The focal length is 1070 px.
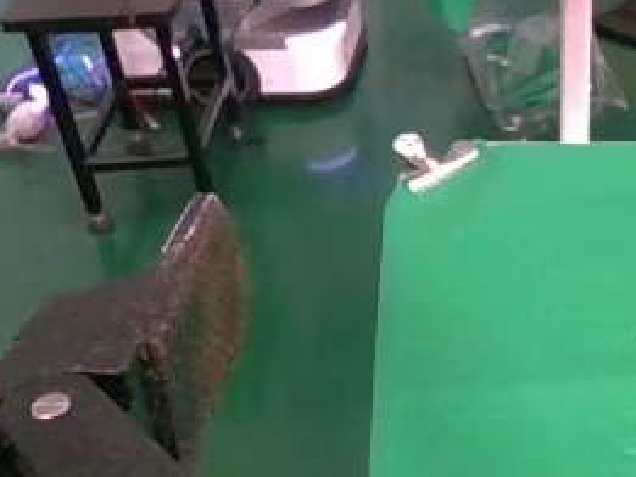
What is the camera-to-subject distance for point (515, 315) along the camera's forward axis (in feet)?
2.38

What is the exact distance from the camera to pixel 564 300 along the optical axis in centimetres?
72.5

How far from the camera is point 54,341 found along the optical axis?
0.385 feet

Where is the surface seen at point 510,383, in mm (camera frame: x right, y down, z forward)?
(123, 92, 673)

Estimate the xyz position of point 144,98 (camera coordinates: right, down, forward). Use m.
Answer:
(-0.313, -0.265, 2.059)

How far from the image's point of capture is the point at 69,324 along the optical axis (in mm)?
121

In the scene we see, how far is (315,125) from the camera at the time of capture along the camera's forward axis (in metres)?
2.21

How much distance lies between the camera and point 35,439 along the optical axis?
0.330 feet

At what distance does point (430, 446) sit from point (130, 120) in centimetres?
151.7

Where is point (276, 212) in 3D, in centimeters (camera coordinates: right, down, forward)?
(-6.8, -4.9, 199.0)

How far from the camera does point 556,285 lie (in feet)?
2.42

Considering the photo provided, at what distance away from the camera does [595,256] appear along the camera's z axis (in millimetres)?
758

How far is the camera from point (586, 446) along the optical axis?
623mm
